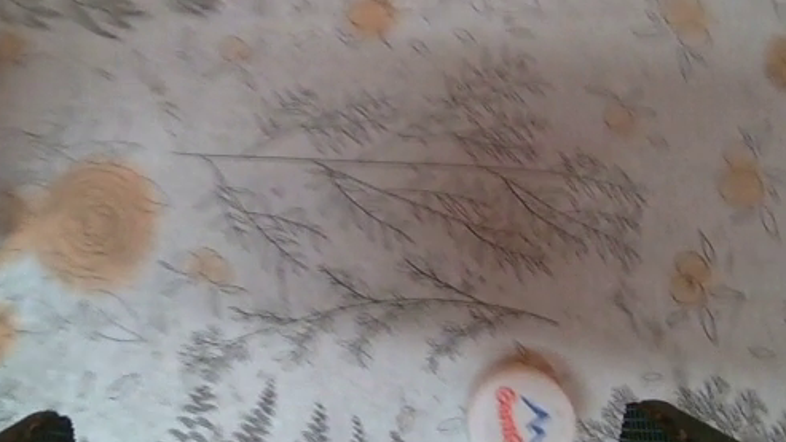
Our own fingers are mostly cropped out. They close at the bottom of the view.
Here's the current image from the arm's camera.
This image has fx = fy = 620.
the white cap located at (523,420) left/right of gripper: right
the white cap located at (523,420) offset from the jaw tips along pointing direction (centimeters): 6
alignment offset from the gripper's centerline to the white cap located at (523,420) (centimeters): right 5; down 6
